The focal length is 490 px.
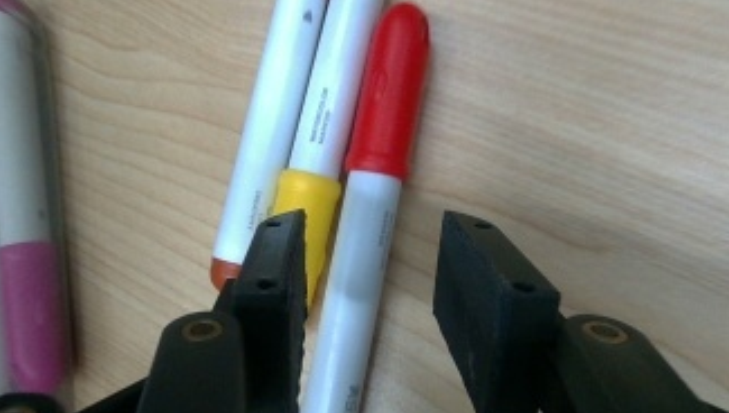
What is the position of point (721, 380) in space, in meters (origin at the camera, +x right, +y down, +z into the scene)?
(0.084, 0.041, 0.119)

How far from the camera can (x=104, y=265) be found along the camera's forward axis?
157mm

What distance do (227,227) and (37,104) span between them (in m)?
0.087

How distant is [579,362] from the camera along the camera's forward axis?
0.218 ft

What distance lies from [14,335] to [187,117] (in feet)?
0.286

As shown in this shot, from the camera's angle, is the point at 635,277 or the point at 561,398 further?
the point at 635,277

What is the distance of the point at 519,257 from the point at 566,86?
0.071 metres

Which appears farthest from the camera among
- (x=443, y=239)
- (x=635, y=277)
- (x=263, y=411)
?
(x=635, y=277)

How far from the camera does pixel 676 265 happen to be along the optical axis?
12.4 centimetres

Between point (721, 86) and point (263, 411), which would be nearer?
point (263, 411)

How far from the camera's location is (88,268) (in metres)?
0.158

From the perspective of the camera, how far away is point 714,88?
0.128m

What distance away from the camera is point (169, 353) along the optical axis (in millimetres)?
62

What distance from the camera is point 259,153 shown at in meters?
0.135

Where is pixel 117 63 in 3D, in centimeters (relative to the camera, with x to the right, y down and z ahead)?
(-8.6, -5.0, 16.6)

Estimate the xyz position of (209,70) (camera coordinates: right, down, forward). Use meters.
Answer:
(-0.051, -0.044, 0.158)

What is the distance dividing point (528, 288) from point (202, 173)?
0.112 m

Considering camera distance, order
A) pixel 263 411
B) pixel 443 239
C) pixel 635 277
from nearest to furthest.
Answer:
pixel 263 411, pixel 443 239, pixel 635 277

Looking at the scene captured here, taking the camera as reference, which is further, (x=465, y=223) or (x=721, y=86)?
(x=721, y=86)

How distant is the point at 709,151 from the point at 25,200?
19.5 centimetres

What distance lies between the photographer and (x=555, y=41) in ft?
0.449

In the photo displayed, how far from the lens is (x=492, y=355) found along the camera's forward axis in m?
0.075
